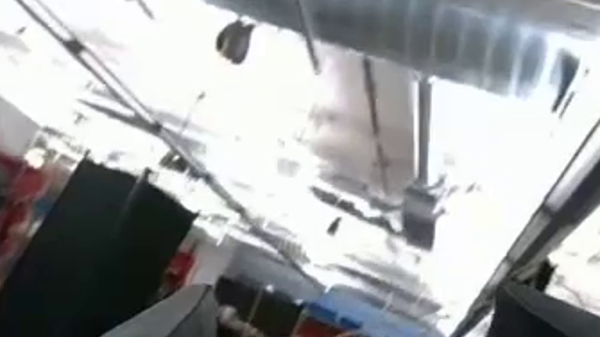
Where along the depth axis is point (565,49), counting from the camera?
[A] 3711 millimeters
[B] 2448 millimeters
[B] 2448 millimeters
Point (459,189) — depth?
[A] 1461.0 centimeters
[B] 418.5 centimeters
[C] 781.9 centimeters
[B] 418.5 centimeters
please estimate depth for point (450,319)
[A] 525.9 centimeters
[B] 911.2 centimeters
[A] 525.9 centimeters
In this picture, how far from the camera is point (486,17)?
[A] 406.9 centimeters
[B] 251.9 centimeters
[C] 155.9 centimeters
[B] 251.9 centimeters
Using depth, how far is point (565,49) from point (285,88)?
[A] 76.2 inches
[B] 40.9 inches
[A] 76.2 inches
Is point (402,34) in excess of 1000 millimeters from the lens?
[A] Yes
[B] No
[A] Yes
